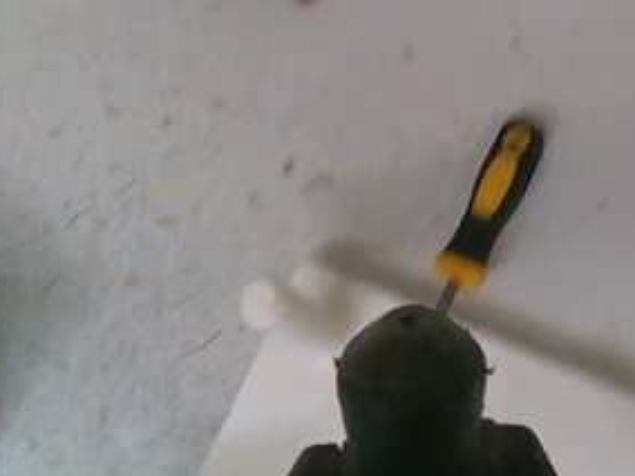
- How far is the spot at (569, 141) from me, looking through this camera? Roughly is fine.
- Approximately 29cm.
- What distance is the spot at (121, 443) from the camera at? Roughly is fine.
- I'd say 31cm.
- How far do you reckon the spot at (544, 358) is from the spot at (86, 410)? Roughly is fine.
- About 16cm apart.
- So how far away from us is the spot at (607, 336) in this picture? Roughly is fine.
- Maybe 27cm.
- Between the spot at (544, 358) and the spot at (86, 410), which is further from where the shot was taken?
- The spot at (86, 410), it's more distant.
